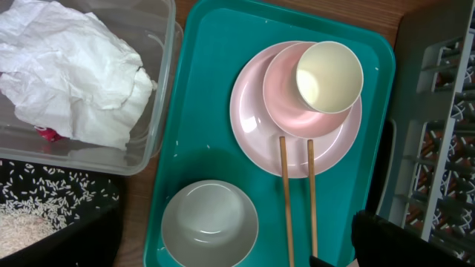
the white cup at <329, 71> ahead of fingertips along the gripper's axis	0.22m
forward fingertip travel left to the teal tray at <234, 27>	0.29m
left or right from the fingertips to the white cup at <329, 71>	right
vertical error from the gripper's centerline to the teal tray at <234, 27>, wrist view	up by 0.06m
